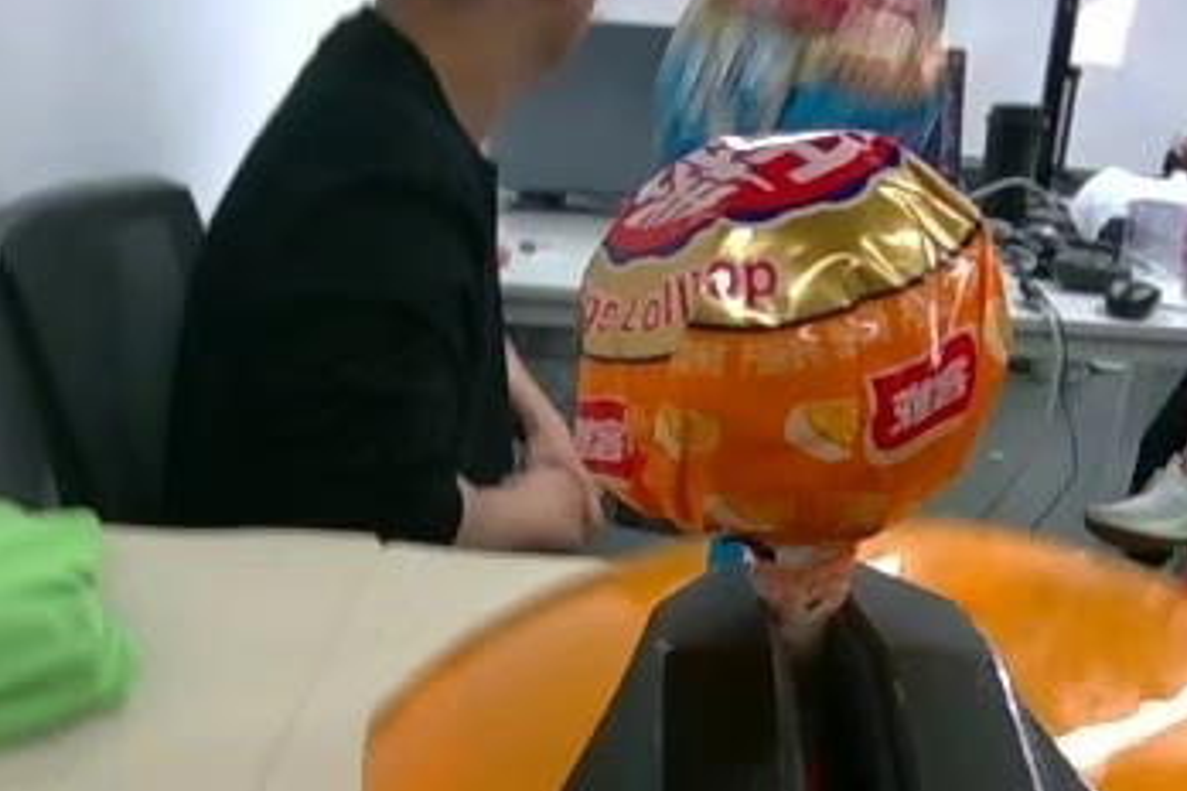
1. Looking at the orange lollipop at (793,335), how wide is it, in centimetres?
about 2.7 centimetres
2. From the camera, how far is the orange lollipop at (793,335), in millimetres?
about 79 millimetres
